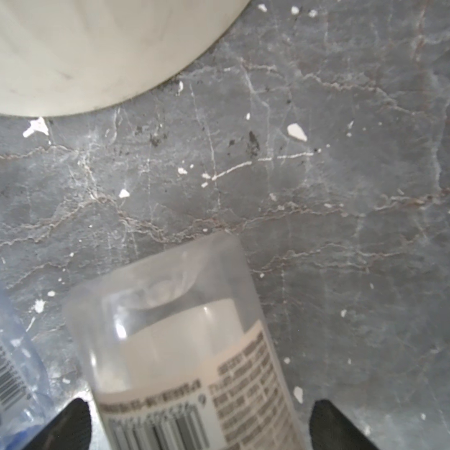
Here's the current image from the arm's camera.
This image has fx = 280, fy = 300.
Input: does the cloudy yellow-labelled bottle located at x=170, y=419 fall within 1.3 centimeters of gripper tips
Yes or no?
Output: no
